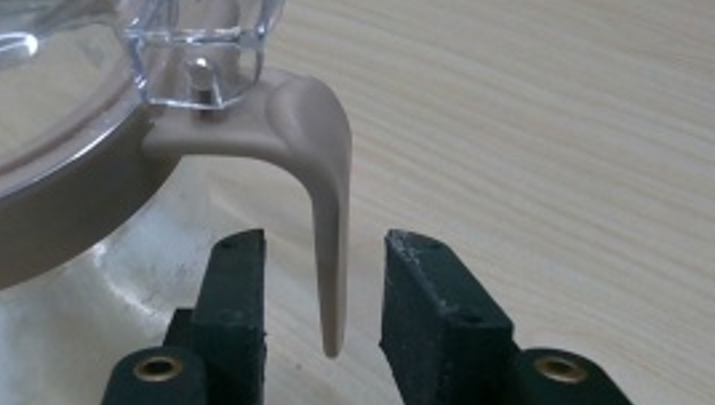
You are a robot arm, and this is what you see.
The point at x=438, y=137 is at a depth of 22 centimeters.
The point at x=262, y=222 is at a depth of 18 centimeters.
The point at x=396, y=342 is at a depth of 10 centimeters.
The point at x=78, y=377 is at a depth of 14 centimeters.
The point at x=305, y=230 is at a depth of 18 centimeters.
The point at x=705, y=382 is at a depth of 16 centimeters.
